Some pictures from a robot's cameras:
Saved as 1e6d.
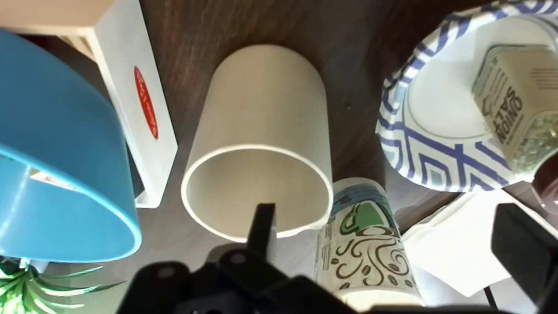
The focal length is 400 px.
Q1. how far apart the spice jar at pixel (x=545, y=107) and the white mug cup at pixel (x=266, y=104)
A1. 14.6 cm.

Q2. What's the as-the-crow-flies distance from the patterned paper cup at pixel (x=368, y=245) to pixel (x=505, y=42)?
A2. 16.1 cm.

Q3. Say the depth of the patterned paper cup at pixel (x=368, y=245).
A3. 28.3 cm.

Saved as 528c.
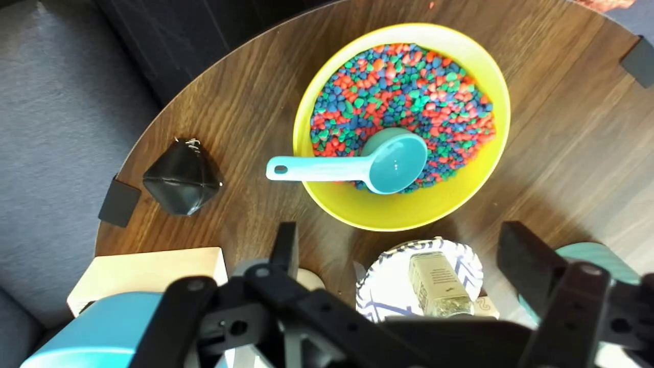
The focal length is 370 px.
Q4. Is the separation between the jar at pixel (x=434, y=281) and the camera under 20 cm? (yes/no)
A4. No.

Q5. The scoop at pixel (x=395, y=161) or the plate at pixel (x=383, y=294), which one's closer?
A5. The scoop.

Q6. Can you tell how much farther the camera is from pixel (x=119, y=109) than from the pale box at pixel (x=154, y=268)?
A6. 67.2 cm.

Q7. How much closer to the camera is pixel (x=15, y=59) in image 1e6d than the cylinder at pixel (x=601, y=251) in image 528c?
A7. 28.2 cm.

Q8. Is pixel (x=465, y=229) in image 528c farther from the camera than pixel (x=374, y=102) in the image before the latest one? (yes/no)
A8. Yes.

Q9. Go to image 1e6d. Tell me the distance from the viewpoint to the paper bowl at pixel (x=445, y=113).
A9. 28.8 cm.

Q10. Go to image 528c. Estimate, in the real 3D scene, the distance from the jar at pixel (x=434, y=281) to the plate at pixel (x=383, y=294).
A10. 8.4 cm.

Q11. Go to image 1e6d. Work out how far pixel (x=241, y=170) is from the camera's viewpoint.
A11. 26.2 cm.

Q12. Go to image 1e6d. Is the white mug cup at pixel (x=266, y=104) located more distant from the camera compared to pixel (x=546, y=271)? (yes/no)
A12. Yes.

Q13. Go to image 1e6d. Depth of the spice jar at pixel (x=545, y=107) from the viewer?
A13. 20.2 cm.

